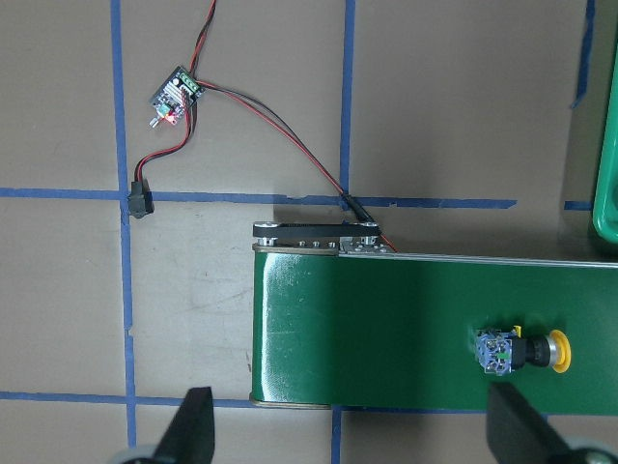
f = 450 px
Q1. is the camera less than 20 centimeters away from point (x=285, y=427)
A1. no

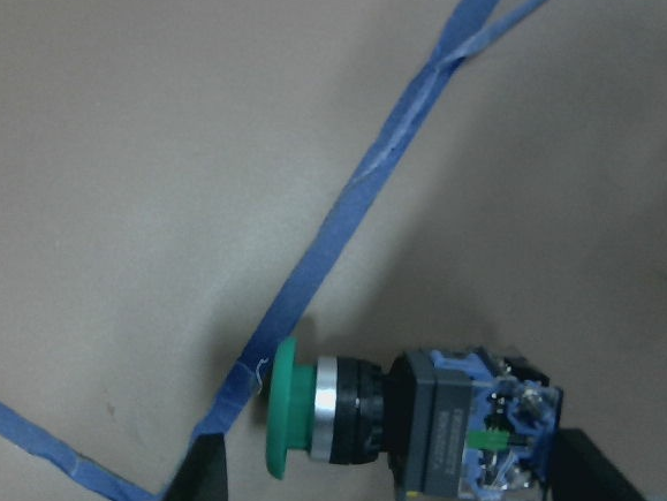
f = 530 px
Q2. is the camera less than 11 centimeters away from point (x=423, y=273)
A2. no

